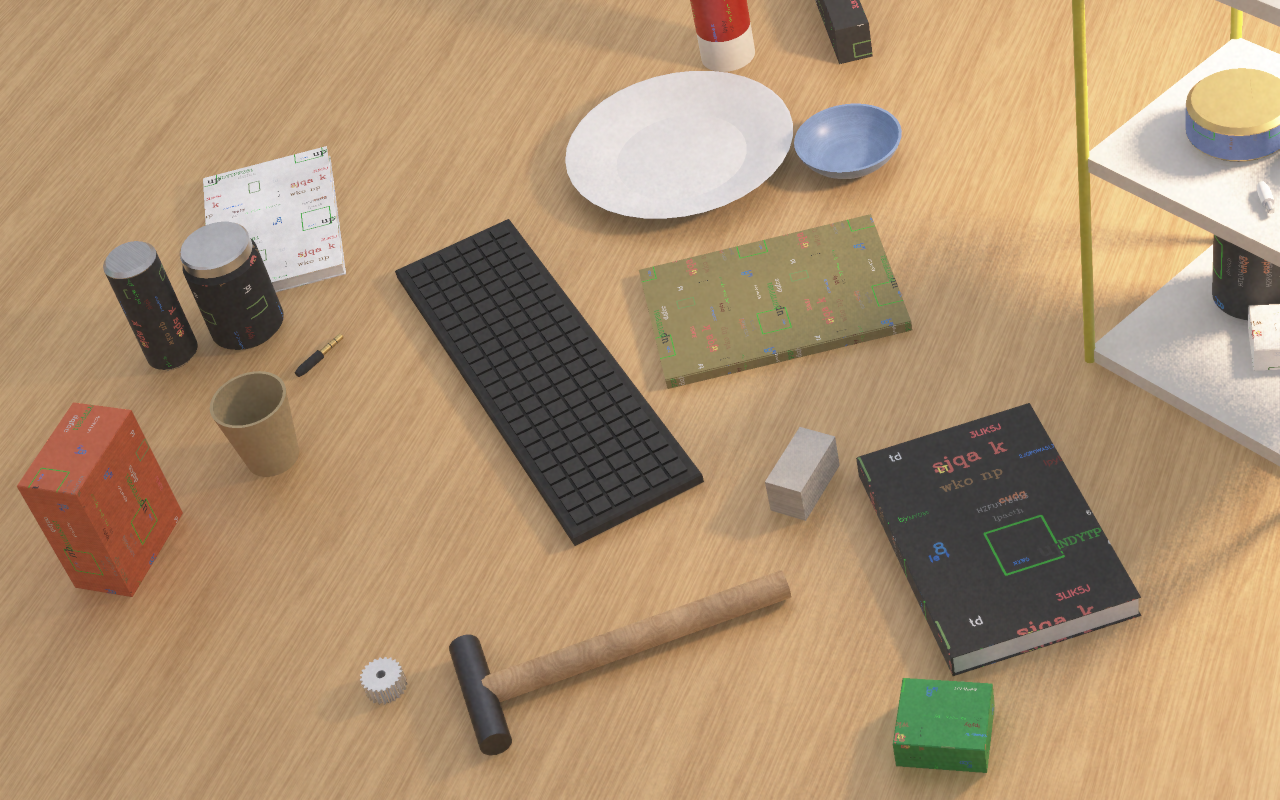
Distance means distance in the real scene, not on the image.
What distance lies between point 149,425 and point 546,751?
0.599 meters

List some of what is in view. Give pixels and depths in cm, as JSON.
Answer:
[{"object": "box", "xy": [101, 499], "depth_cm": 183.4}, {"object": "book", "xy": [996, 539], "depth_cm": 173.7}]

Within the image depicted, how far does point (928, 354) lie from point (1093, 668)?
1.265 ft

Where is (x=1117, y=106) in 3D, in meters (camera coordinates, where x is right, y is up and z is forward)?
(0.486, 0.299, 2.133)

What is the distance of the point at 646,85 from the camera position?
7.420ft

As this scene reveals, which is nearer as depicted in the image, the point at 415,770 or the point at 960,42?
the point at 415,770

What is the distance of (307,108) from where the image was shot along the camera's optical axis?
2.379m

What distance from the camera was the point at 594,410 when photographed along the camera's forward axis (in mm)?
1940

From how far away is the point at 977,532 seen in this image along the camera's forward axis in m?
1.746

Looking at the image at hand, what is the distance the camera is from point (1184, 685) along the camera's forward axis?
1.635 m

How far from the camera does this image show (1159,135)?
5.673ft

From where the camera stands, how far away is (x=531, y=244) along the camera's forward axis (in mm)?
2144

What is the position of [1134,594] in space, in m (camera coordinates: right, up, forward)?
(0.395, -0.155, 1.674)

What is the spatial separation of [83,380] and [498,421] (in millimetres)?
463

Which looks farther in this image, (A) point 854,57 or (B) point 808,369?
(A) point 854,57

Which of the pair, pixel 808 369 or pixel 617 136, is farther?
pixel 617 136

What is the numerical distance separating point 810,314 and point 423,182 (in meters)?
0.498

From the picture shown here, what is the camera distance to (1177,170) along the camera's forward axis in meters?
1.695
